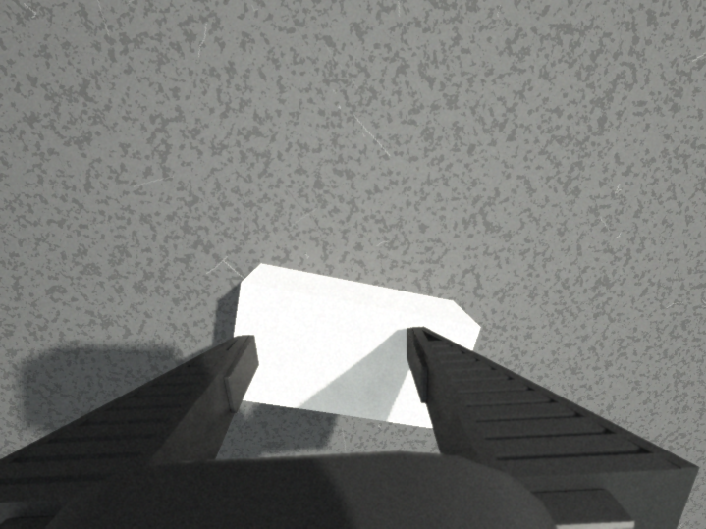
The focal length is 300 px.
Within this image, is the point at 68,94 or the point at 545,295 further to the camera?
the point at 545,295

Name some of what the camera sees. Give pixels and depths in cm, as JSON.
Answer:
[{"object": "block", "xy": [340, 343], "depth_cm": 11.9}]

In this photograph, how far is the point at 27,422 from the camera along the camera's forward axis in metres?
0.153

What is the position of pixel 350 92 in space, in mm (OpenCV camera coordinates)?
(-1, -72, 125)

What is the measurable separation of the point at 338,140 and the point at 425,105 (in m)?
0.040

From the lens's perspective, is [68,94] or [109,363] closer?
[68,94]

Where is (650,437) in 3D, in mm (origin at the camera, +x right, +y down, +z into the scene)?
(178, 103, 178)

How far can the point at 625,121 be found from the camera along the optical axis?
5.25 inches

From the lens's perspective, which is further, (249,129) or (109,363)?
(109,363)

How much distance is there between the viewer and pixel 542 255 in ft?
0.480

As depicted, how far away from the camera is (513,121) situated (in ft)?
0.429

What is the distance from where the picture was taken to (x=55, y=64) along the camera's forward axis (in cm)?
11.7

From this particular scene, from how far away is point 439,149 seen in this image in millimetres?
132

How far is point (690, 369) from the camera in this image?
0.167m

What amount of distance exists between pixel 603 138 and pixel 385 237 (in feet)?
0.354

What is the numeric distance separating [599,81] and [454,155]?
69 mm

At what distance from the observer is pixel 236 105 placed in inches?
4.86

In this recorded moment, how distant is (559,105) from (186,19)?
15.8 cm
